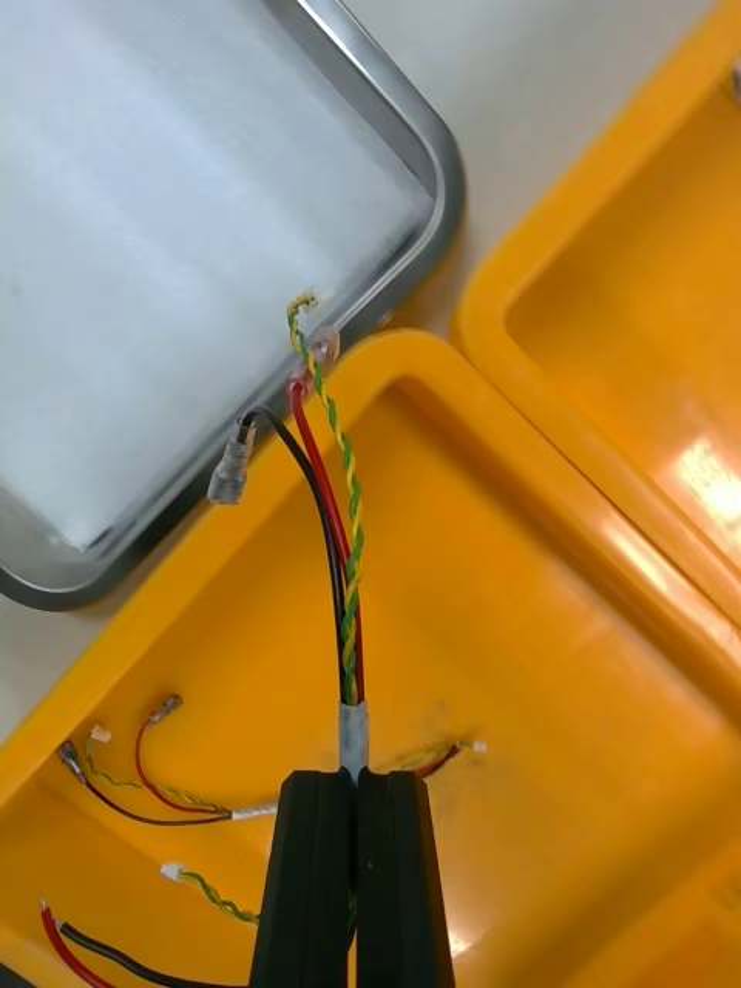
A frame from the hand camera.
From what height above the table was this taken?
10.7 in

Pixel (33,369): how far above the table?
0.0 in

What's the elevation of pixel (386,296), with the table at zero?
1.1 in

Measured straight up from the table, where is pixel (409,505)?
0.0 in

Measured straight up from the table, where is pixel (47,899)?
1.6 in

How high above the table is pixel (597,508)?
2.6 in

